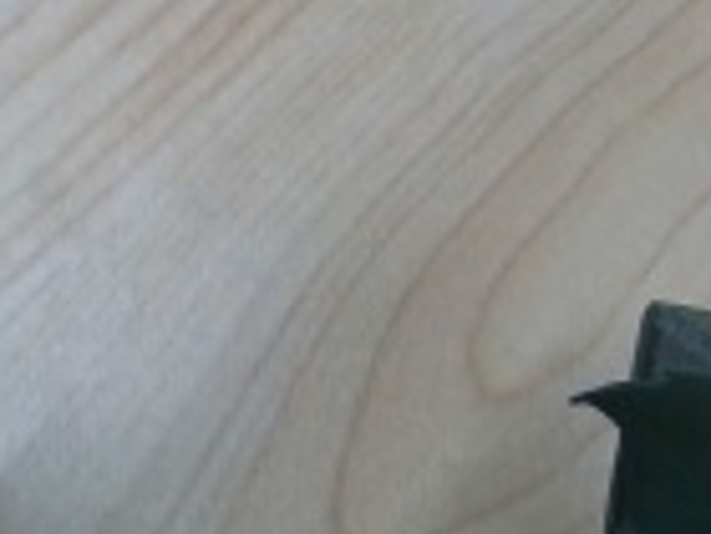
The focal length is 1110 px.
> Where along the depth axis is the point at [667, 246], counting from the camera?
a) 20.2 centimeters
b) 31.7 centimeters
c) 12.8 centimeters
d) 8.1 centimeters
c
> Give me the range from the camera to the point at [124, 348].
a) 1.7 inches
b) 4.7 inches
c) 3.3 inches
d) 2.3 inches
b
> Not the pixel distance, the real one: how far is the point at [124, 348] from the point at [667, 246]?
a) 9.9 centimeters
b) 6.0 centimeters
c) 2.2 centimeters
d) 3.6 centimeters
b
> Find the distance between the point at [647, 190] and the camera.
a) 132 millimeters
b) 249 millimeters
a
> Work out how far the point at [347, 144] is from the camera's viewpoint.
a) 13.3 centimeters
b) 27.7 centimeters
a
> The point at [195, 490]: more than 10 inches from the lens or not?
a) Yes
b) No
b
